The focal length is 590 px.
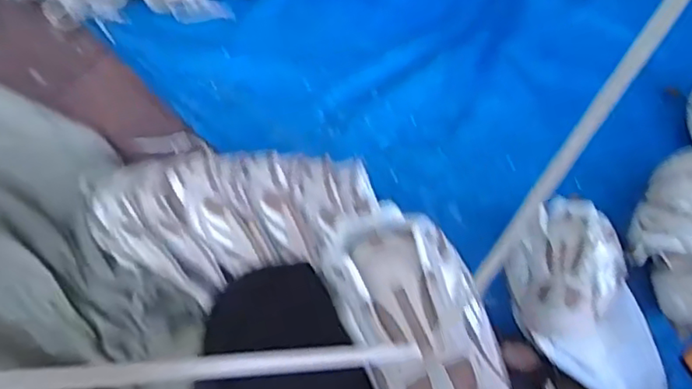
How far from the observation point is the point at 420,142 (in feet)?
3.423

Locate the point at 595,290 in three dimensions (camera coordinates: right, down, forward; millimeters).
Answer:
(341, 132, 766)

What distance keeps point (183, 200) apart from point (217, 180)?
0.171ft

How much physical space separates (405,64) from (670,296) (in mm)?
618

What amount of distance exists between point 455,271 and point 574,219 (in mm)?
370

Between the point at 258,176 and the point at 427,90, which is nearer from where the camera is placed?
the point at 258,176

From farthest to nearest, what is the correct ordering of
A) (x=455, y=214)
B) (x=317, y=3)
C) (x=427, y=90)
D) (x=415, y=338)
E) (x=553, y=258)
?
(x=317, y=3), (x=427, y=90), (x=455, y=214), (x=553, y=258), (x=415, y=338)

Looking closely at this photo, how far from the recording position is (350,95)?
1.090 metres

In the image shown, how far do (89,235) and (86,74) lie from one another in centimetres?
35.5

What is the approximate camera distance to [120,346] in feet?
2.829

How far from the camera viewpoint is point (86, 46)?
1.165m

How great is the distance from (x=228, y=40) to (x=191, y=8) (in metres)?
0.100

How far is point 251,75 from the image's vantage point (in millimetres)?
1126

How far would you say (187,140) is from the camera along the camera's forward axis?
1.068 m

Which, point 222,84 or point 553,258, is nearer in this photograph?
point 553,258

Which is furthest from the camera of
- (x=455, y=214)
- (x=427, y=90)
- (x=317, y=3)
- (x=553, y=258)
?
(x=317, y=3)

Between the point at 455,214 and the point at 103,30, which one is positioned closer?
the point at 455,214

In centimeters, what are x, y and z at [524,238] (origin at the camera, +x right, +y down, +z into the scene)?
(26.6, 6.6, 84.5)

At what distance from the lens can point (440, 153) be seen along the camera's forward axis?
1.035 metres

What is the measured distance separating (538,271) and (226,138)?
57.8 centimetres

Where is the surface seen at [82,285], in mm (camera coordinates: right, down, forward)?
(-357, 123, 910)

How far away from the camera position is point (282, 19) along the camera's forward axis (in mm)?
1187

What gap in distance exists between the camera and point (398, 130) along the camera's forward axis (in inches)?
41.36
